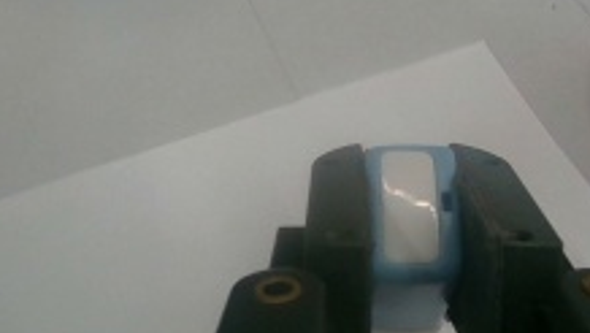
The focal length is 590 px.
What's the z-distance of the small stamp at 407,234 from the camera? Reply in plain English.
Relative to the camera, the small stamp at 407,234 sits at a depth of 75 millimetres.
Distance of the small stamp at 407,234 relative to the paper at 120,288? Reply in plain English.
The estimated distance from the small stamp at 407,234 to the paper at 120,288 is 83 millimetres.
What's the depth to the paper at 120,288? Reply in plain English.
The image puts the paper at 120,288 at a depth of 137 millimetres.
Estimate the camera's range to the surface at 550,188. Reply in plain English.
Judging by eye, the surface at 550,188 is 141 millimetres from the camera.
